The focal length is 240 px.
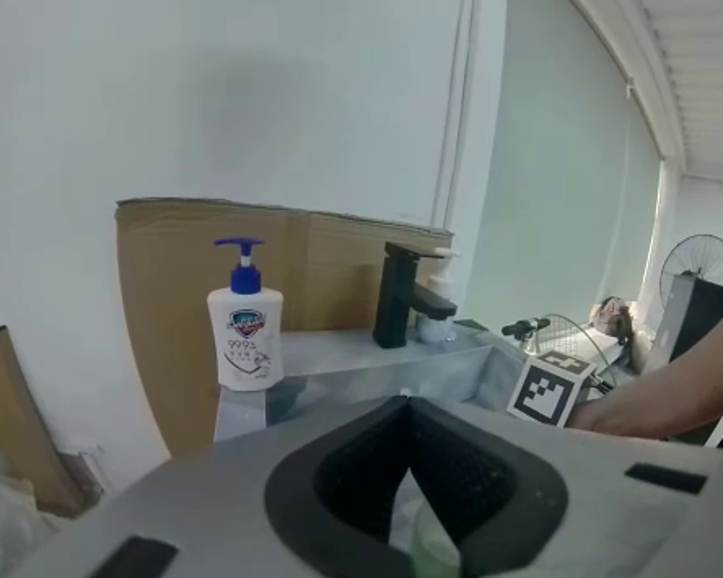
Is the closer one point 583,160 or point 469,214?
point 469,214

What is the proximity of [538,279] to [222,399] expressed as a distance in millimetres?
1348

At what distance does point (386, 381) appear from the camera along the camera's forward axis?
366 millimetres

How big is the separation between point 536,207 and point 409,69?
87.7 centimetres

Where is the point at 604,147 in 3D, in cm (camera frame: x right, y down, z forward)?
(151.1, -91.6, 95.1)

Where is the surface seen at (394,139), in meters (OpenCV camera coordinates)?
(0.057, -0.291, 0.427)

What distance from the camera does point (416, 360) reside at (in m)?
0.373

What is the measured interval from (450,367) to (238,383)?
328mm

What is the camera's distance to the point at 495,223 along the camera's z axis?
855mm

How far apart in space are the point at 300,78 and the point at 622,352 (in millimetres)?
3216

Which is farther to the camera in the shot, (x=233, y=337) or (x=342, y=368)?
(x=342, y=368)

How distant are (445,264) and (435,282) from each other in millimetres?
34

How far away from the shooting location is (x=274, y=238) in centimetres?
39.2

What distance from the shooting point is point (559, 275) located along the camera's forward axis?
1.129m

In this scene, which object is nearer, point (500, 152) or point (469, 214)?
point (469, 214)

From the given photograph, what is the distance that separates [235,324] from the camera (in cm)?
24.2

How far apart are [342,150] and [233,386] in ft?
1.306

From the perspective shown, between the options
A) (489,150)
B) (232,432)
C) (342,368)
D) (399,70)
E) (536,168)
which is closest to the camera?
(232,432)

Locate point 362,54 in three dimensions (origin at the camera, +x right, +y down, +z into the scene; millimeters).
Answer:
(-17, -437, 354)

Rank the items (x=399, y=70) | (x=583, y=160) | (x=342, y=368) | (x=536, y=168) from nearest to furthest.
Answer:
(x=342, y=368), (x=399, y=70), (x=536, y=168), (x=583, y=160)

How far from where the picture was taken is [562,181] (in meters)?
0.909

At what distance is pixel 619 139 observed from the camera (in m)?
0.988

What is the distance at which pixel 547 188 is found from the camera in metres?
0.890
